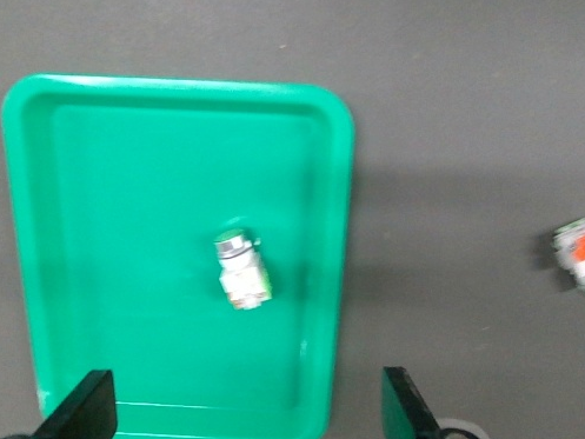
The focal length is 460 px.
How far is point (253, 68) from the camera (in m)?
0.353
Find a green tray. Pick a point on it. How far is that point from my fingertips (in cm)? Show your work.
Where the fingertips would meet: at (250, 398), depth ~ 16.4 cm
Green tray: at (132, 168), depth ~ 37.7 cm
Ahead = object depth - fingertip depth = 37.7 - 16.4 = 21.3 cm
Right of the fingertips ~ -11.1 cm
Down from the fingertips ~ -11.0 cm
Distance = sqrt(ahead**2 + right**2 + down**2) = sqrt(21.3**2 + (-11.1)**2 + (-11.0)**2) = 26.4 cm
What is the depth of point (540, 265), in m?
0.400
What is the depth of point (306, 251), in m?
0.396
